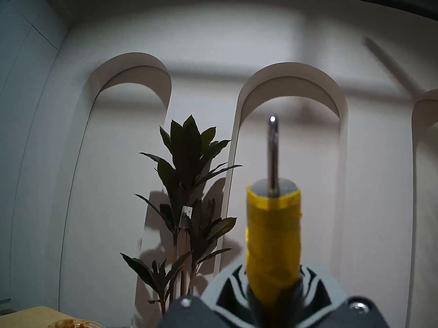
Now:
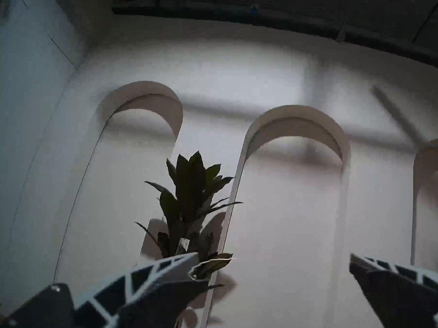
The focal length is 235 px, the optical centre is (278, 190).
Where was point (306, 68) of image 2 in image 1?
[295, 25]
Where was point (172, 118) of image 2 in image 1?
[161, 89]
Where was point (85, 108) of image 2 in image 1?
[71, 89]
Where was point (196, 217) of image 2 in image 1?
[196, 184]
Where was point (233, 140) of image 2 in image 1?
[225, 104]
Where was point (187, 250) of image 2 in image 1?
[190, 217]
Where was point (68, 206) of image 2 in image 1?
[66, 190]
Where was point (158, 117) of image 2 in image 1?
[146, 89]
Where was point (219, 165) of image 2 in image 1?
[214, 129]
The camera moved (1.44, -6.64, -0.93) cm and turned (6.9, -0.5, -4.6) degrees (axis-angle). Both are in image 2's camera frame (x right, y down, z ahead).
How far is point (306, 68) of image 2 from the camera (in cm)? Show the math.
Same point in image 1: (295, 25)
Lens distortion: too large to triangulate
Depth by eye ≈ 192.7 cm
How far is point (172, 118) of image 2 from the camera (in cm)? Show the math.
Same point in image 1: (161, 89)
Lens distortion: too large to triangulate
Depth by eye ≈ 192.9 cm
